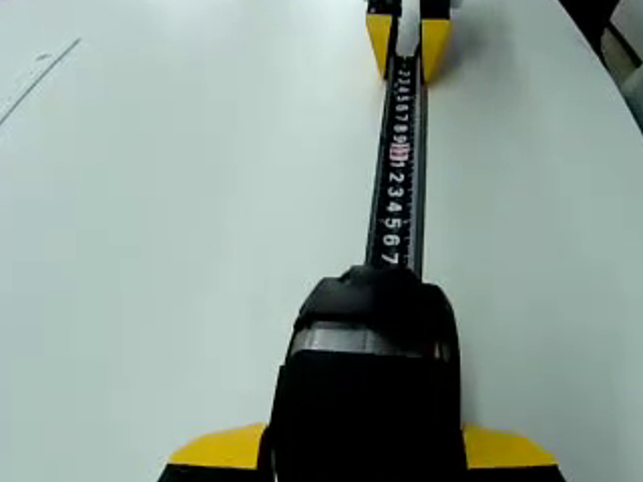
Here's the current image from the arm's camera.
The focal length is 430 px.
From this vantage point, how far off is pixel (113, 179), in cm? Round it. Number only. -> 25
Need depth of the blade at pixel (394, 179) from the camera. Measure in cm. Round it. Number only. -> 23
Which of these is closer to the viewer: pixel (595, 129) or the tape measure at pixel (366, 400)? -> tape measure at pixel (366, 400)
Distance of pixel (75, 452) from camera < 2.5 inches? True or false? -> False.
